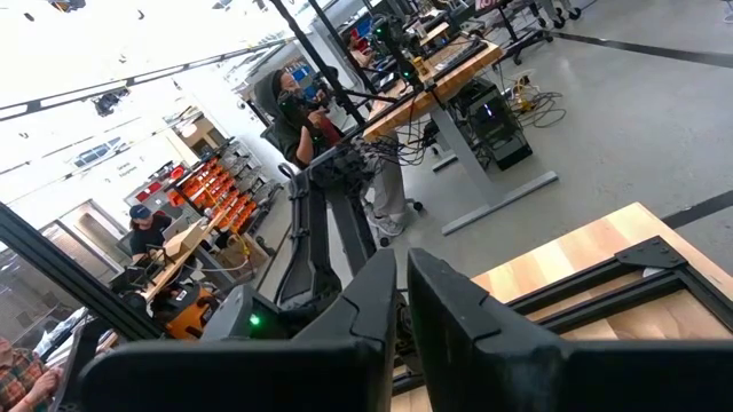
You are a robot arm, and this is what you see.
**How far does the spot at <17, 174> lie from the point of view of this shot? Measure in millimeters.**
3394

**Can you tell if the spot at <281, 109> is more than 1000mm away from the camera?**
yes

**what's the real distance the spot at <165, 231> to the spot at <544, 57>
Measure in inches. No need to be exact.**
162

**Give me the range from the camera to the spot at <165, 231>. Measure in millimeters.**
3604

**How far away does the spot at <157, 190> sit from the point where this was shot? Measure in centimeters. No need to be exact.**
429

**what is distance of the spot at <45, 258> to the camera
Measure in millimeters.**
541

